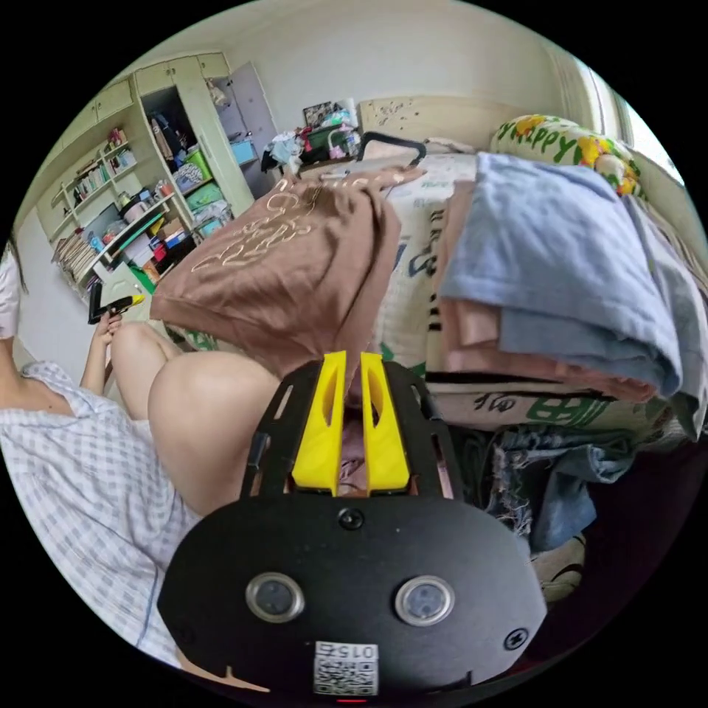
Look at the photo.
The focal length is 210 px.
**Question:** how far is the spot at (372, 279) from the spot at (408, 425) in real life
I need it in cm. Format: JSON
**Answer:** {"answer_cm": 20.9}

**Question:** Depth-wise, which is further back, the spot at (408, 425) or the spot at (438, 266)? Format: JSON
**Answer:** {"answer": "spot at (438, 266)"}

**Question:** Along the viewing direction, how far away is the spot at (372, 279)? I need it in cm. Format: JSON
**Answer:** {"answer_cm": 24.5}

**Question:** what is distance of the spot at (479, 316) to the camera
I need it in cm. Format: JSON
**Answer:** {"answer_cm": 18.5}

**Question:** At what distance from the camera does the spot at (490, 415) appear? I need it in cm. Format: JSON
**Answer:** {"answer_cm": 25.8}

